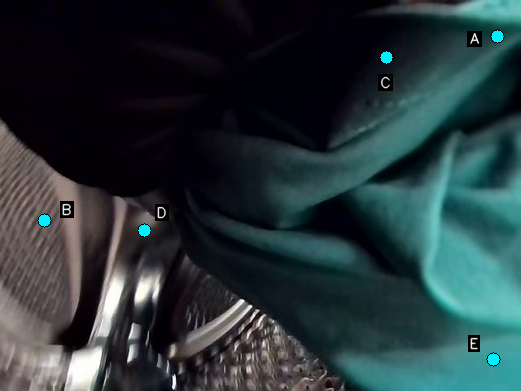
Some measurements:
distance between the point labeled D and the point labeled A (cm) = 17
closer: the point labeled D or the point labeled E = point labeled E
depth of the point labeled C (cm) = 7
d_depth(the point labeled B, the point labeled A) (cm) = 8
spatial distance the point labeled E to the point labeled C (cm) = 9
